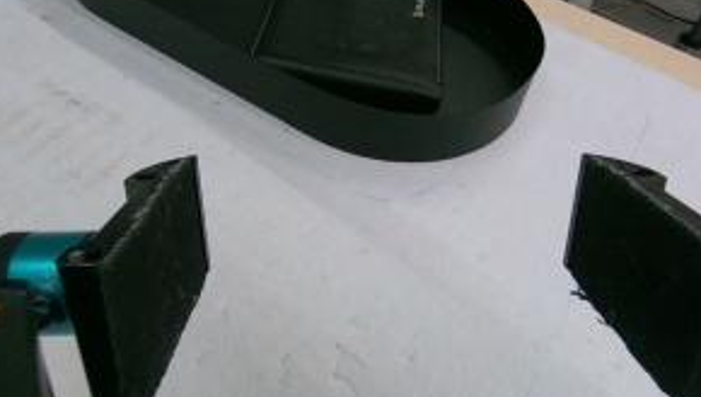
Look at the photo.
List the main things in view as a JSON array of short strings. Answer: ["black tray with rounded end", "black wallet-like item with stitching", "two black gripper jaws", "teal metallic gripper part", "white surface"]
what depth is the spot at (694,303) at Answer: 3.1 inches
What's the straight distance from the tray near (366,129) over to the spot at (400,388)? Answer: 4.4 inches
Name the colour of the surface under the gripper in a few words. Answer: White or pale grey.
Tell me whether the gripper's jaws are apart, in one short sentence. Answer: Yes, the two jaws are apart with a gap between them.
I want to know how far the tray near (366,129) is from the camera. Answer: 9.3 inches
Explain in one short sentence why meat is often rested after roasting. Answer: Resting helps the meat hold on to its juices when it is cut.
